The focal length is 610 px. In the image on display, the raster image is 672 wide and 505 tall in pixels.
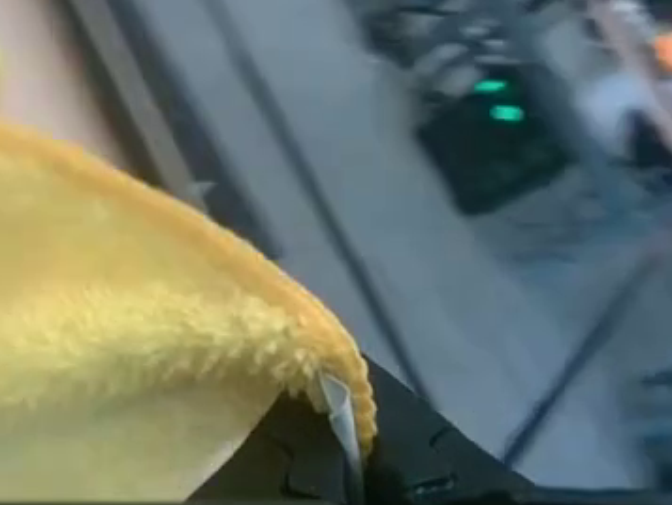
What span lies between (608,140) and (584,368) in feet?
3.442

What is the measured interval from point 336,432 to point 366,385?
0.014 metres

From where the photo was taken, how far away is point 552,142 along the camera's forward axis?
2555mm

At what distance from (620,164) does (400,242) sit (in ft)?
3.590

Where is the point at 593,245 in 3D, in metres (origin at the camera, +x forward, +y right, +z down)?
(2.896, 1.153, -0.027)

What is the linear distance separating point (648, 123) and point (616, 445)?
1430mm

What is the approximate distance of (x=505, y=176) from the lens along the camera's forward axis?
2643 mm

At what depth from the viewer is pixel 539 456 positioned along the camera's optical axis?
92.84 inches

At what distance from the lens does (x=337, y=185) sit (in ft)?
7.110

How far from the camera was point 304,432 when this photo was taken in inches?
2.88

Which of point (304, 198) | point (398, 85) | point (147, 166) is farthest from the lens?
point (398, 85)

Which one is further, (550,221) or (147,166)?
(550,221)

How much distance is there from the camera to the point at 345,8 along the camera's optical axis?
282.4 centimetres

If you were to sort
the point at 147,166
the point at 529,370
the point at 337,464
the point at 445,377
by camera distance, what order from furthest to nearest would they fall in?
the point at 529,370
the point at 445,377
the point at 147,166
the point at 337,464

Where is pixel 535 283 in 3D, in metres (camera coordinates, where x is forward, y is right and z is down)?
(3.000, 0.931, 0.150)

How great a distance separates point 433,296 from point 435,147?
760 mm

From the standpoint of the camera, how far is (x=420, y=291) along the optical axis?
2264mm

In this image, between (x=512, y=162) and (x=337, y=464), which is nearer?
(x=337, y=464)

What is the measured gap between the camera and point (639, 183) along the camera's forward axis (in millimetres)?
2684

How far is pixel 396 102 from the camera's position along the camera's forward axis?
9.157ft

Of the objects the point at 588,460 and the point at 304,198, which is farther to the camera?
the point at 588,460

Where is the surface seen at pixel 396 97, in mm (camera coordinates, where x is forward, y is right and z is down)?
(2810, 260, -697)

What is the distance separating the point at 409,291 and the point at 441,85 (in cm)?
132.5
